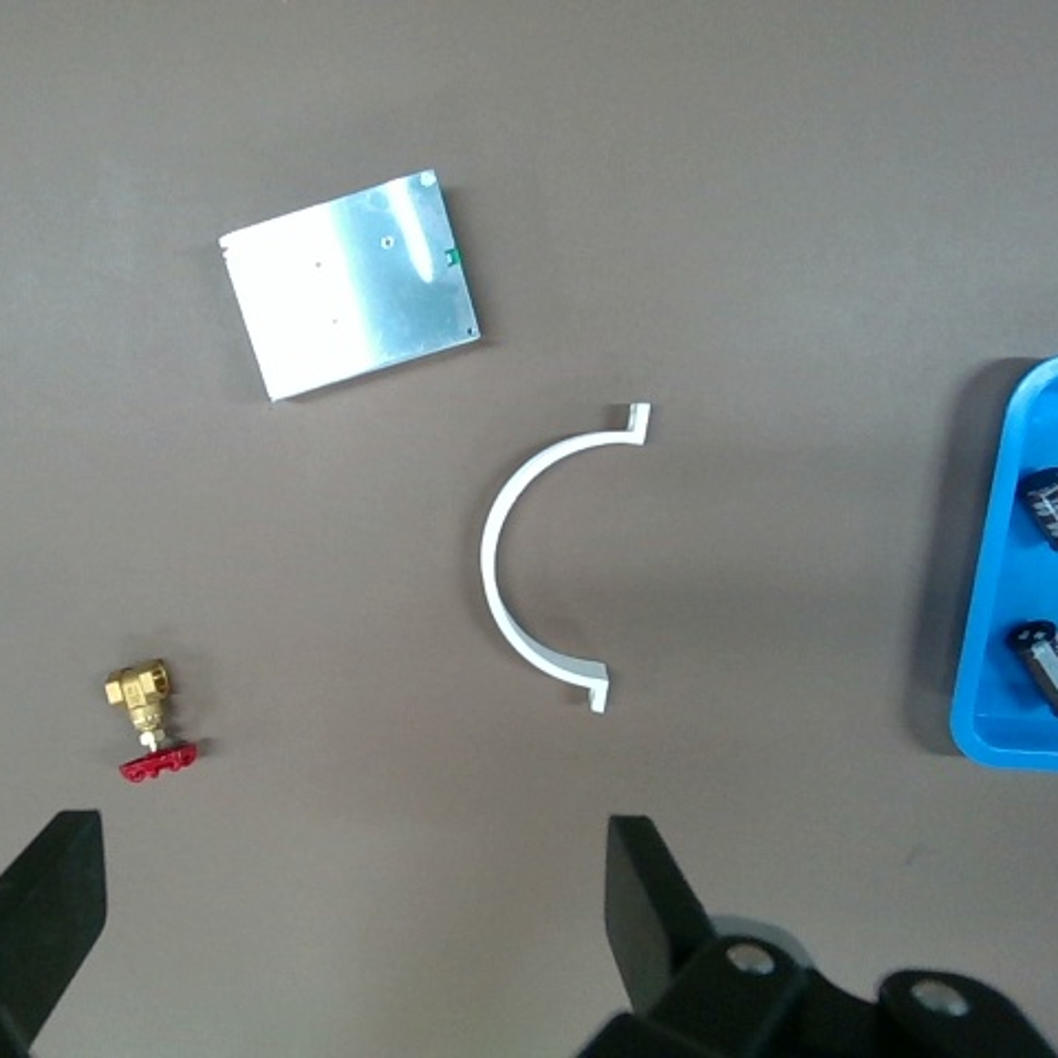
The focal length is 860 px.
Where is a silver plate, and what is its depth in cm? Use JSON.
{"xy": [349, 285], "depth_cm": 49.6}
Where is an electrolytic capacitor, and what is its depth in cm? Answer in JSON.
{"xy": [1034, 640], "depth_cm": 53.8}
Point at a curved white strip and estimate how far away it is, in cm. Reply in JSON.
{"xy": [585, 673], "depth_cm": 55.3}
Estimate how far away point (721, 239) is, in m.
0.52
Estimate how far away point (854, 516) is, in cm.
55.1
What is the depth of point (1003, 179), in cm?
51.0
